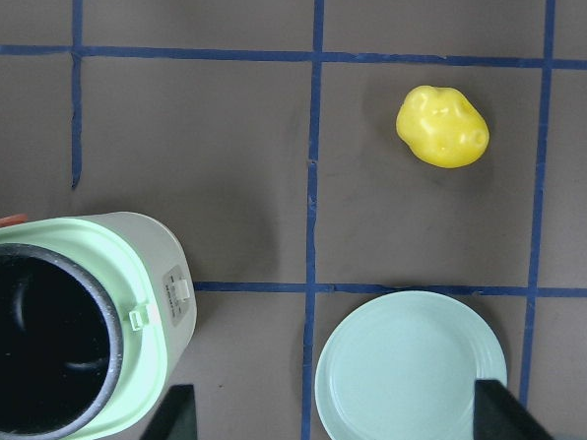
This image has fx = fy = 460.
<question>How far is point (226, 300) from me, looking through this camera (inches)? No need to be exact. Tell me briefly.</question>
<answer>Around 19 in.</answer>
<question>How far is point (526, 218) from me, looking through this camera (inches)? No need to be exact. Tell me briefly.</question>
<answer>Around 19 in.</answer>
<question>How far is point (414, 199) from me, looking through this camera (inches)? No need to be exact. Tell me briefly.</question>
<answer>Around 19 in.</answer>
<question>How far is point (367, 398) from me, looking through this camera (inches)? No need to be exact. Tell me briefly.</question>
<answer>Around 19 in.</answer>
